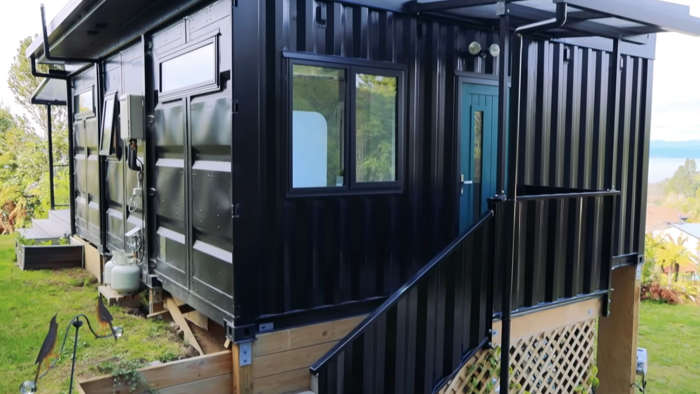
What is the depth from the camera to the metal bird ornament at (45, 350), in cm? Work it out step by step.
Edges: (57, 322), (36, 379)
Real span across the line of sight ≈ 30.2 cm
Span in pixels = sqrt((57 - 36)^2 + (379 - 322)^2) = 61 px
Focal length ≈ 580 px
Depth = focal length * real span / span in pixels = 580 * 30.2 / 61 = 287.1 cm
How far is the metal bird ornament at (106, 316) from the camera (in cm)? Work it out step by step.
Edges: (97, 296), (117, 339)
Real span across the line of sight ≈ 30.9 cm
Span in pixels = sqrt((117 - 97)^2 + (339 - 296)^2) = 47 px
Depth = focal length * real span / span in pixels = 580 * 30.9 / 47 = 381.3 cm
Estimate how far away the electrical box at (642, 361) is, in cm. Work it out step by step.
Edges: (642, 347), (642, 375)
Real span across the line of sight ≈ 34.8 cm
Span in pixels = 375 - 347 = 28 px
Depth = focal length * real span / span in pixels = 580 * 34.8 / 28 = 720.9 cm
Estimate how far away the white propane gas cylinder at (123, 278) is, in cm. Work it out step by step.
Edges: (110, 278), (140, 279)
Real span across the line of sight ≈ 29.2 cm
Span in pixels = sqrt((140 - 110)^2 + (279 - 278)^2) = 30 px
Depth = focal length * real span / span in pixels = 580 * 29.2 / 30 = 564.5 cm
